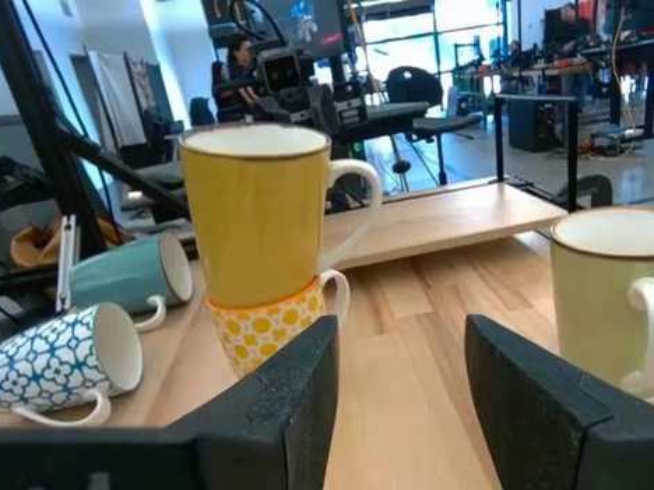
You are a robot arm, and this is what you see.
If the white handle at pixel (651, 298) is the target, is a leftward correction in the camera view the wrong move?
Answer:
Yes
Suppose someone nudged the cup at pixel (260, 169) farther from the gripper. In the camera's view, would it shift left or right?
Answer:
Left
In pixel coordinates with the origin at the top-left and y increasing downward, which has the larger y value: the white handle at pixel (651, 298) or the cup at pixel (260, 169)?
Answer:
The white handle
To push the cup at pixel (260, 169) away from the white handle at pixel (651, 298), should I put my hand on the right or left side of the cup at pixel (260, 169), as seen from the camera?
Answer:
Right
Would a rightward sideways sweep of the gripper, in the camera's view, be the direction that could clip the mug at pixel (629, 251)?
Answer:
Yes
